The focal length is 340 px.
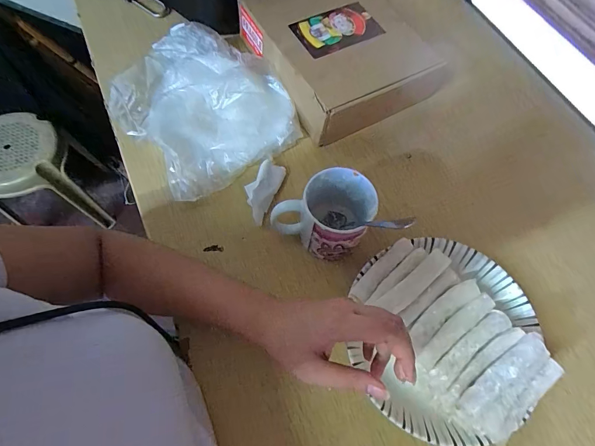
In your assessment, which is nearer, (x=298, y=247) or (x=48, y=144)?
(x=298, y=247)

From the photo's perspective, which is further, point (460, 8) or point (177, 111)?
point (460, 8)

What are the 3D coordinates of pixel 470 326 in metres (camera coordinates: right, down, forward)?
(0.184, 0.110, 0.362)

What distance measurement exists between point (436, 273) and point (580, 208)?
11.33 inches

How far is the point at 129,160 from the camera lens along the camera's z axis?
19.40 inches

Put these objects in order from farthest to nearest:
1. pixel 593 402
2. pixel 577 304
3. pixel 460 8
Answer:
pixel 460 8
pixel 577 304
pixel 593 402

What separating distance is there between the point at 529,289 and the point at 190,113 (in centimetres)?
52.8

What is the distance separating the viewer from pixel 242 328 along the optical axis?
0.322m

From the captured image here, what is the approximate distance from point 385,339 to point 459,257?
20.6 centimetres

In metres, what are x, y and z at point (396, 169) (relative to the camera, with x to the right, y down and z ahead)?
(0.144, -0.078, 0.499)

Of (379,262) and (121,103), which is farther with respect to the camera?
(121,103)

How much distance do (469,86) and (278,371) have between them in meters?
0.535

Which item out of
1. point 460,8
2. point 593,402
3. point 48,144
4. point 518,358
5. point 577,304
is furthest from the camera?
point 48,144

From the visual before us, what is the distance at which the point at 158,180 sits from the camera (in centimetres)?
47.3

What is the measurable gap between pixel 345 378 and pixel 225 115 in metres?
0.390

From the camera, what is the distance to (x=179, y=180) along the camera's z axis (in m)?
0.464

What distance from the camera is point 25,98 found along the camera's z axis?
122.6 centimetres

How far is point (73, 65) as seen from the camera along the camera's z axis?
125.1cm

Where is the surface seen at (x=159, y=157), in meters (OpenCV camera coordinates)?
(-0.196, -0.093, 0.480)

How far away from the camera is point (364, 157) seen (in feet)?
1.639

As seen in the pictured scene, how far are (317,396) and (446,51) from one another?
0.583 metres

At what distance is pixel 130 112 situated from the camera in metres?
0.504

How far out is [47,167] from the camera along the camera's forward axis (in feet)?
3.787
